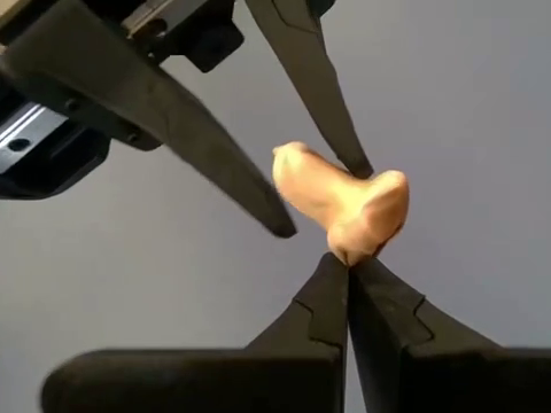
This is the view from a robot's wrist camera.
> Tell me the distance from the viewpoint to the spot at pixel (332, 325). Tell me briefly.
From where the picture was taken, the spot at pixel (332, 325) is about 64 millimeters away.
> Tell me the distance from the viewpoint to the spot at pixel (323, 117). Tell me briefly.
From where the picture was taken, the spot at pixel (323, 117) is about 94 millimeters away.
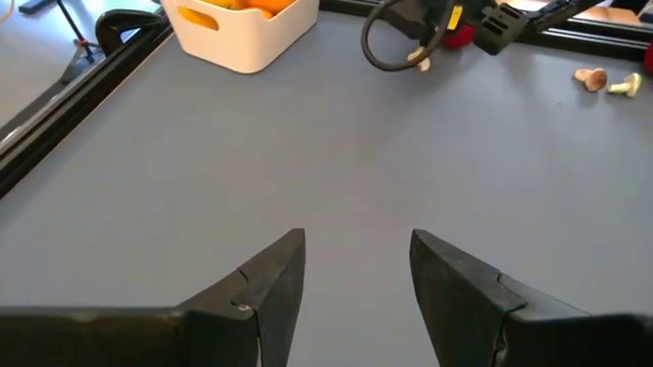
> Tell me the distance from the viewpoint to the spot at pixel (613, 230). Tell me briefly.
From where the picture was taken, the spot at pixel (613, 230) is about 295 millimeters away.
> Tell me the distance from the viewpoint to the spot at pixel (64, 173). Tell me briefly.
From where the picture was taken, the spot at pixel (64, 173) is about 305 millimeters away.
